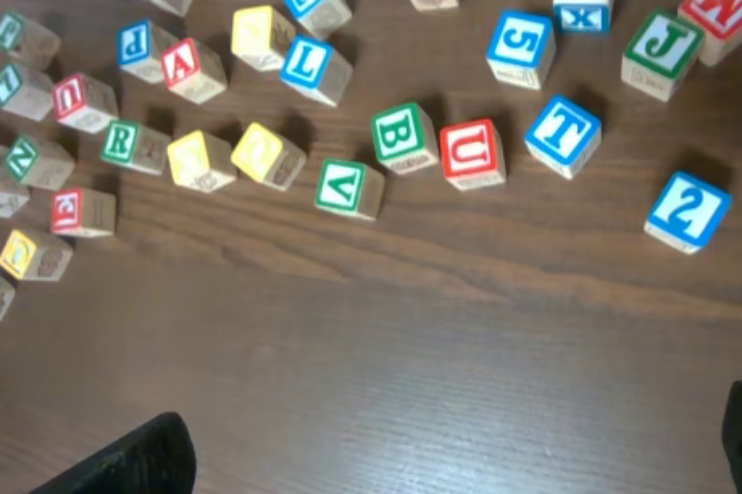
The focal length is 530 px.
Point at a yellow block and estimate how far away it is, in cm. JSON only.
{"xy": [260, 147], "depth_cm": 33.3}
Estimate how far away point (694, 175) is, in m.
0.283
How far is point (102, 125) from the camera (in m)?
0.412
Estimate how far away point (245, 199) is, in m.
0.368
